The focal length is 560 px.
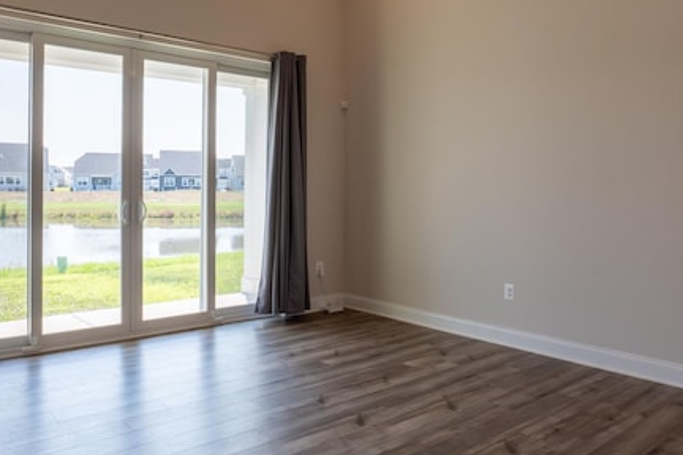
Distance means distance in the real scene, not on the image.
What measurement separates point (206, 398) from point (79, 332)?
1658 millimetres

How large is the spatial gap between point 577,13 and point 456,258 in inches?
86.3

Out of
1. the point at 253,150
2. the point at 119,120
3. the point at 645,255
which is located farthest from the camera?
the point at 253,150

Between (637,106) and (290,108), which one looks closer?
(637,106)

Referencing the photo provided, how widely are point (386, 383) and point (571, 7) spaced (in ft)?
9.80

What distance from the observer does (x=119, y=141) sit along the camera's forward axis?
4590mm

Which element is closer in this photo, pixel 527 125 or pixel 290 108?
pixel 527 125

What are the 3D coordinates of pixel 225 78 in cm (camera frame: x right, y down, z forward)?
(-110, -141, 520)

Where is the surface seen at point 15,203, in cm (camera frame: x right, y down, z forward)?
(-242, -19, 417)

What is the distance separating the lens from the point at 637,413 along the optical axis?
3181 millimetres

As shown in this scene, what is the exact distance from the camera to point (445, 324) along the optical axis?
5010 millimetres

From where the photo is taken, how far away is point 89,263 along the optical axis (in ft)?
14.8

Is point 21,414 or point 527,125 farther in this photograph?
point 527,125

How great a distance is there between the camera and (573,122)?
159 inches

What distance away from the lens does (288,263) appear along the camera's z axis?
5.41m

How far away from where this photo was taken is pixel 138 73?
182 inches

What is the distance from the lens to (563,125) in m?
4.09

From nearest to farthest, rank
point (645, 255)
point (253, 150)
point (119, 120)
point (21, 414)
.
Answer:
point (21, 414) → point (645, 255) → point (119, 120) → point (253, 150)

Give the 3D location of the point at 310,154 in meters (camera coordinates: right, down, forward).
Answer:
(-0.31, -0.76, 5.66)

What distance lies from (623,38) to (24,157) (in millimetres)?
4397

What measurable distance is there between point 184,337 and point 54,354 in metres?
0.97

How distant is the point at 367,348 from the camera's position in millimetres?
4453

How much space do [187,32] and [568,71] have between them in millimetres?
3129
